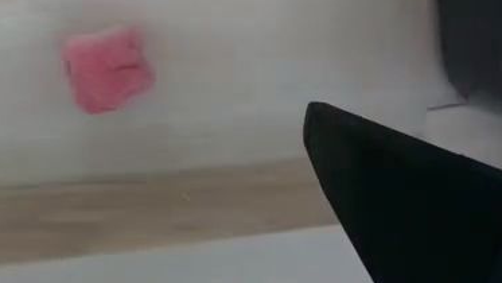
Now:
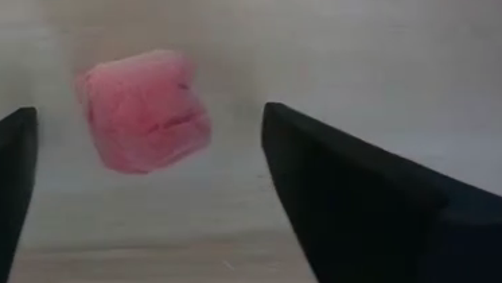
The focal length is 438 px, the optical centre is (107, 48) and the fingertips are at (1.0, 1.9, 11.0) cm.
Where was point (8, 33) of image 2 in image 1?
[10, 16]
